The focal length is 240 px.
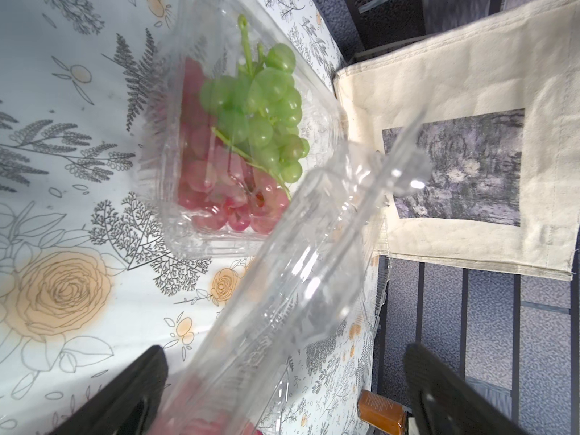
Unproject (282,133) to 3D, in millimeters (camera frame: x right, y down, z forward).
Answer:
(-5, -55, 170)

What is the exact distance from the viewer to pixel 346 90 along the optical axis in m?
0.383

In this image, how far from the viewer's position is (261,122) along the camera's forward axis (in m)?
0.151

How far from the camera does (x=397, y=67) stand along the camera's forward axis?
33.9 cm

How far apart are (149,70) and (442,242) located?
48.9 centimetres

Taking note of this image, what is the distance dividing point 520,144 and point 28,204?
0.430 metres

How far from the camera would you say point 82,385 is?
0.126 metres

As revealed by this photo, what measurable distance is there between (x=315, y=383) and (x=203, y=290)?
26.5 cm

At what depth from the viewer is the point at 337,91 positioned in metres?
0.372

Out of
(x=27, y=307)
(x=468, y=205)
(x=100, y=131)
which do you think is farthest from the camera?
(x=468, y=205)

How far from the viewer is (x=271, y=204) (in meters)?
0.176

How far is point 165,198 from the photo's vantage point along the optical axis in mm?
158

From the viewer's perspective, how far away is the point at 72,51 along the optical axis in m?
0.118

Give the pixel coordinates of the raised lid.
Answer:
[306, 262]

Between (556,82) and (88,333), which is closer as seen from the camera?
(88,333)

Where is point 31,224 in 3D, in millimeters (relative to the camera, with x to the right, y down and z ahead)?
(-119, 3, 108)

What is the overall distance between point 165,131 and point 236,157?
0.054m

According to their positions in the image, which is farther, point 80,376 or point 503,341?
point 503,341
